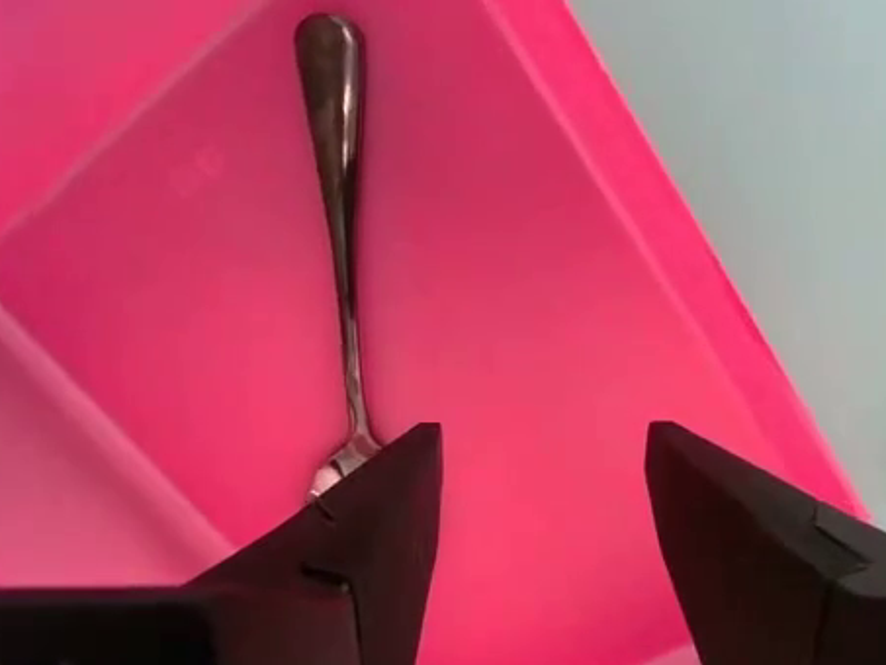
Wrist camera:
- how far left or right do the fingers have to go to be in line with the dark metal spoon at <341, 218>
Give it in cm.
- It comes to 5.3 cm left.
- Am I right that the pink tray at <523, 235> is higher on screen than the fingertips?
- Yes.
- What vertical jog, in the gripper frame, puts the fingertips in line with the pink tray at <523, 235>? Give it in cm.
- Shift 2.5 cm up.
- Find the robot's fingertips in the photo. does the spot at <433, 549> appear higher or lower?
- The spot at <433, 549> is lower in the photo.
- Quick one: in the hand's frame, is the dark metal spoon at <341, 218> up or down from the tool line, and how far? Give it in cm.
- Move the gripper 3.0 cm up.
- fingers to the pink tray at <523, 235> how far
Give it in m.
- Distance is 0.077 m.
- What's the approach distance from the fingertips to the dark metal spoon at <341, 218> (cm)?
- Around 7.3 cm forward.
